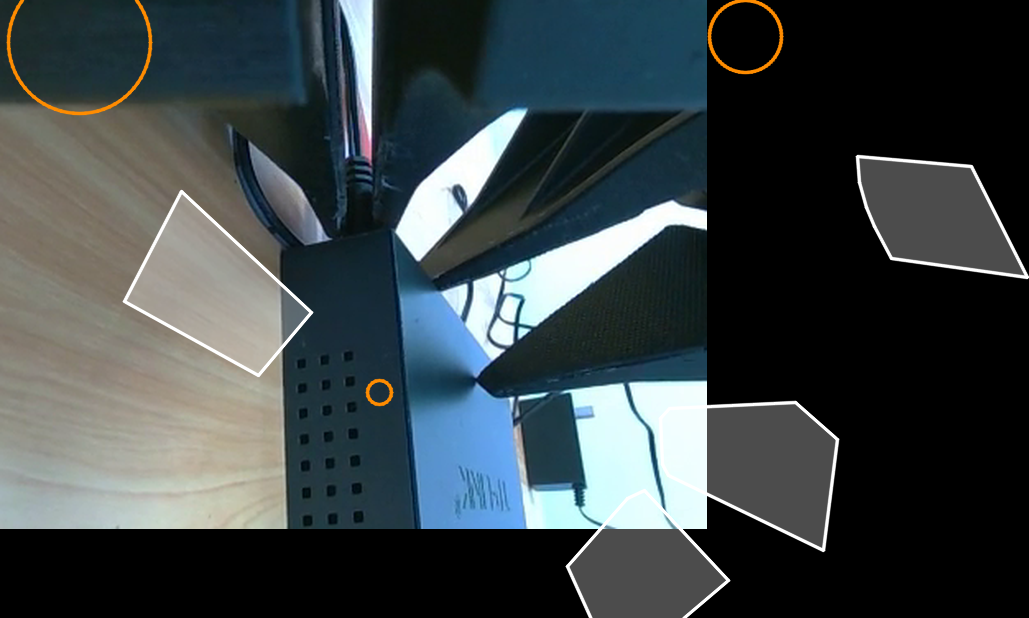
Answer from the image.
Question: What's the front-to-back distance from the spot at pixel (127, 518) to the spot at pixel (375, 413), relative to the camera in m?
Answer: 0.039 metres

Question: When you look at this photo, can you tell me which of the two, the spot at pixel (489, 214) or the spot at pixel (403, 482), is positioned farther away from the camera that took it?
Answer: the spot at pixel (489, 214)

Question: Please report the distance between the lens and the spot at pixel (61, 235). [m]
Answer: 0.077 metres

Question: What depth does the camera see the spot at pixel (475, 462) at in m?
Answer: 0.164 metres

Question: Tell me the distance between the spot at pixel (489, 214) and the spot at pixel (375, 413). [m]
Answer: 0.073 metres

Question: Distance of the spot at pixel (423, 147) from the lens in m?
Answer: 0.092 metres

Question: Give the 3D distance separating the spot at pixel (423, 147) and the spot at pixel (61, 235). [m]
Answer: 0.050 metres

